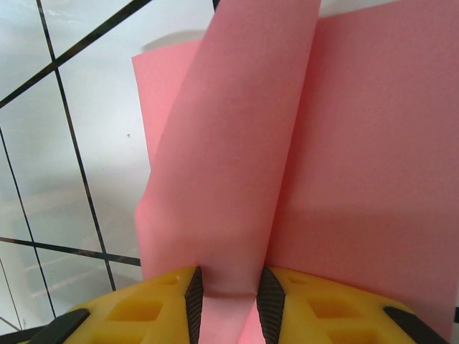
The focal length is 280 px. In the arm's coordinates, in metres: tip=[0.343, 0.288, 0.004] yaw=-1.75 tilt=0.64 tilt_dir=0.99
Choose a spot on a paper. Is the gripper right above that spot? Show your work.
Paper: pixel (358, 143)
Going straight down, the gripper lands at: (235, 279)
Error right in the picture ≈ 0.035 m
Error up in the picture ≈ 0.047 m
Picture right, in the arm's axes = (cos(yaw), sin(yaw)) = (cos(-1.75), sin(-1.75)) = (-0.178, -0.984)
Picture up, in the arm's axes = (-sin(yaw), cos(yaw)) = (0.984, -0.178)
Move = error right · picture right + error up · picture up = 0.035 · (-0.178, -0.984) + 0.047 · (0.984, -0.178) = (0.040, -0.043) m
Goal = tip + move = (0.343, 0.288) + (0.040, -0.043) = (0.383, 0.245) m
Length of the move = √(0.040² + (-0.043)²) = 0.059 m
Lined up (within 0.02 m)? 0.059 ≥ 0.02, so no
